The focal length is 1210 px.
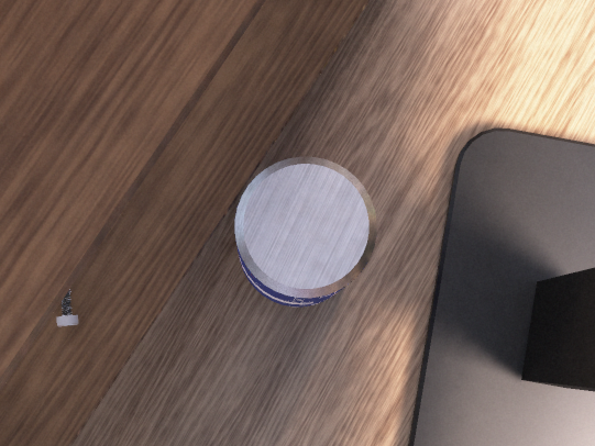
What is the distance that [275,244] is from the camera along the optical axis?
556 millimetres

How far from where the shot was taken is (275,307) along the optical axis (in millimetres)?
675

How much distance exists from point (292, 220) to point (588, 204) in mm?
204

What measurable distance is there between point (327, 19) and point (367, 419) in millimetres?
224

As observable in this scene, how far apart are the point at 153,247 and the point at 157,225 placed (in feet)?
0.04

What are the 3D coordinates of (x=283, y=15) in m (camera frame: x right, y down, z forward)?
(-0.008, -0.116, 0.678)

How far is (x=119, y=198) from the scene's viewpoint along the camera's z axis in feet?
1.15

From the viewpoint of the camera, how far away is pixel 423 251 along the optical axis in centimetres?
68.1

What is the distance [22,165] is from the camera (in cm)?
35.0

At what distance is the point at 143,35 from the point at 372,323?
0.35 m

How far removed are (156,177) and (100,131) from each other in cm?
31.5

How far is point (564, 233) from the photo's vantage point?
67.4 centimetres

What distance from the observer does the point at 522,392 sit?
26.15 inches

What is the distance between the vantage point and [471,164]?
2.219ft

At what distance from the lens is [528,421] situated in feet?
2.17

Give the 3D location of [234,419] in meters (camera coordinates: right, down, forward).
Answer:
(-0.035, 0.108, 0.668)

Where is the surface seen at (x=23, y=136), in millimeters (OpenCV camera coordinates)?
(-79, -25, 351)

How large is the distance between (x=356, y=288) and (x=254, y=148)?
0.10 m
